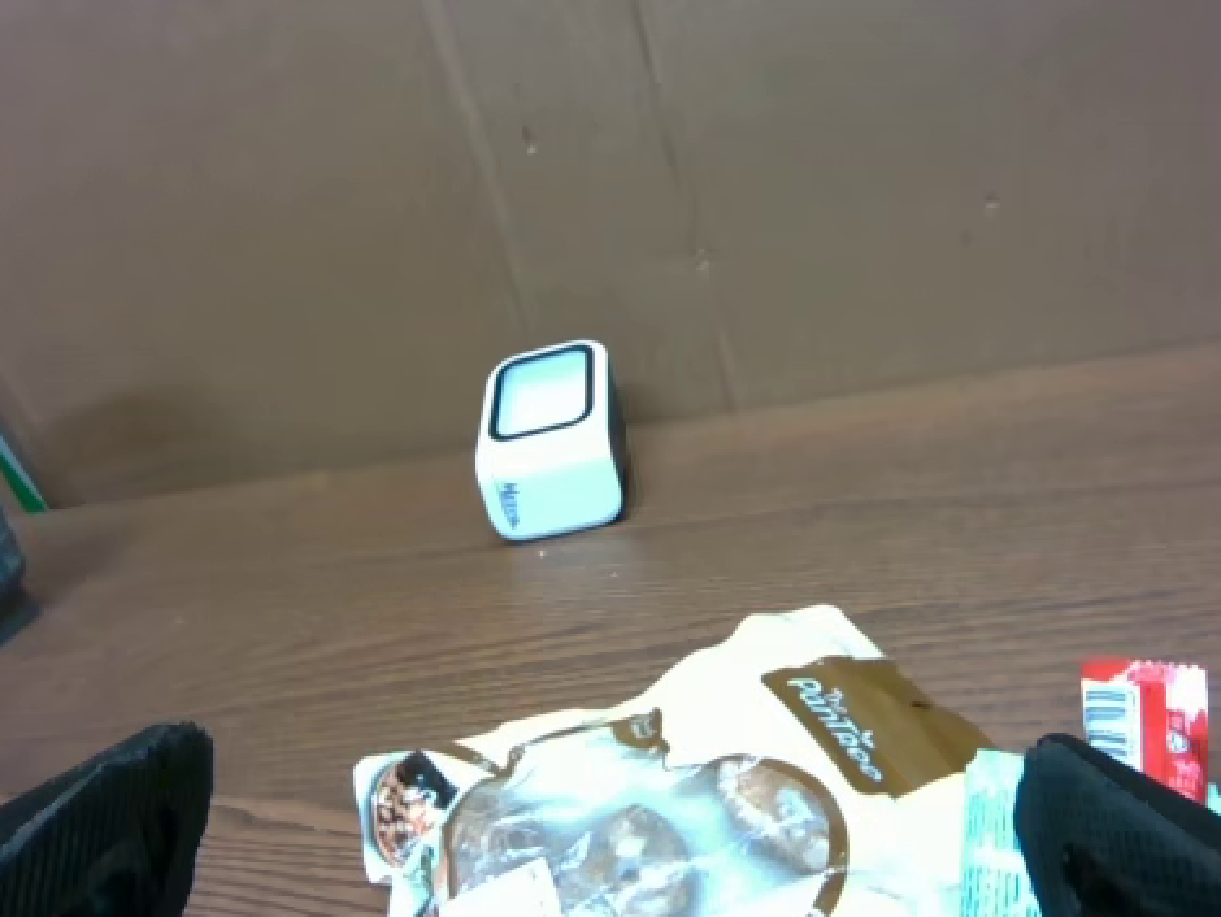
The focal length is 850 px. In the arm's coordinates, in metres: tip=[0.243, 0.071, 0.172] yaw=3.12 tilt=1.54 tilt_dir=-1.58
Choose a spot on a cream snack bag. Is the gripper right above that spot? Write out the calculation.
Cream snack bag: at (726, 806)
Where the gripper would land: below the image
Offset right in the image ~ -0.010 m
Offset up in the image ~ 0.138 m
Image right, in the arm's axes = (cos(yaw), sin(yaw)) = (cos(3.12), sin(3.12)) = (-1.000, 0.022)
Image up, in the arm's axes = (-sin(yaw), cos(yaw)) = (-0.022, -1.000)
Move = offset right * image right + offset up * image up = -0.010 * (-1.000, 0.022) + 0.138 * (-0.022, -1.000) = (0.007, -0.138) m
Target = tip + move = (0.243, 0.071) + (0.007, -0.138) = (0.250, -0.067) m
Length of the move = sqrt(0.007**2 + (-0.138)**2) = 0.138 m
Lined up (within 0.02 m)? 0.138 >= 0.02, so no
